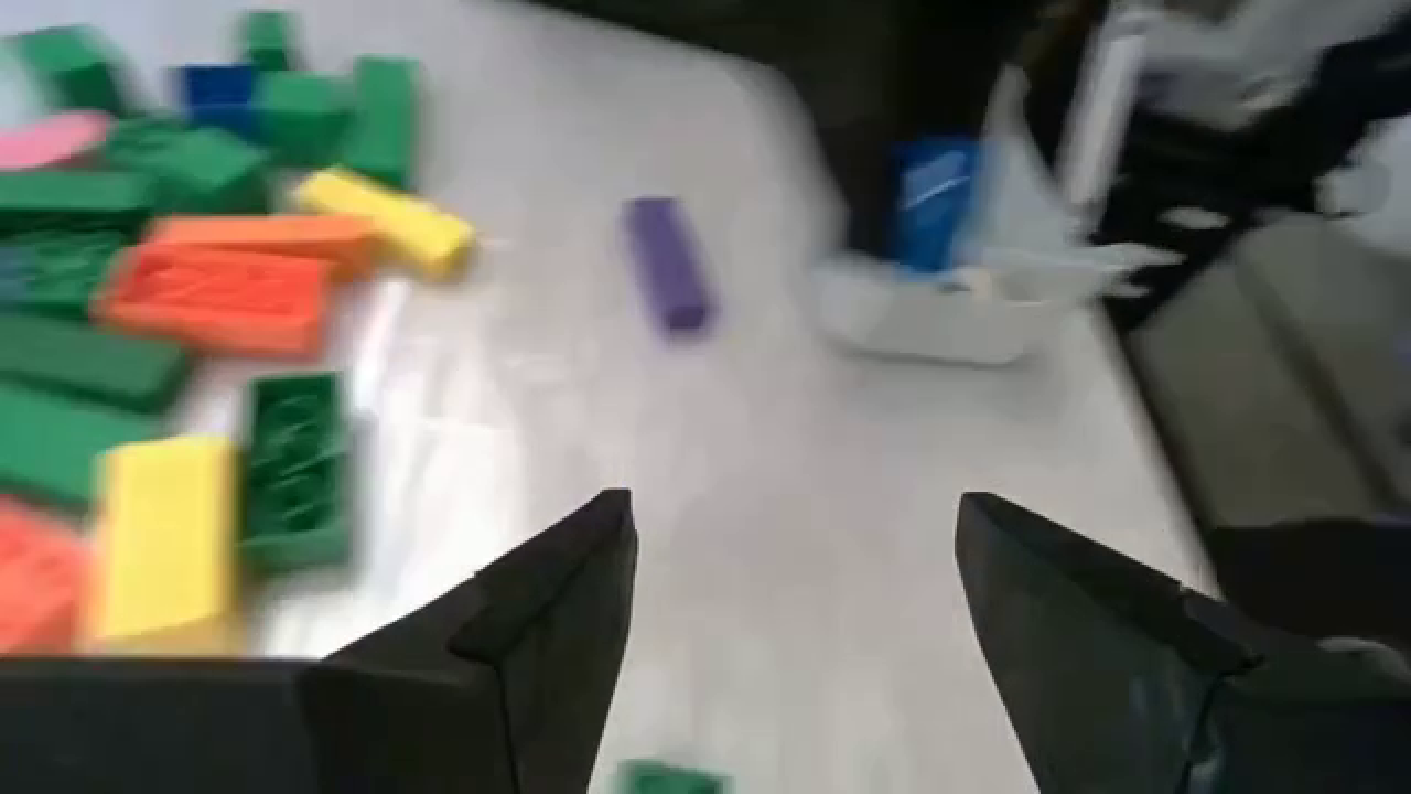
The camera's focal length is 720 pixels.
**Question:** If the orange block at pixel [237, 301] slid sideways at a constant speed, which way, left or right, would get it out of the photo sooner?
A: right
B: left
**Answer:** B

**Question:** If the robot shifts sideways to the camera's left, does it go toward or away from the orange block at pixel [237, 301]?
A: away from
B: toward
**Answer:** B

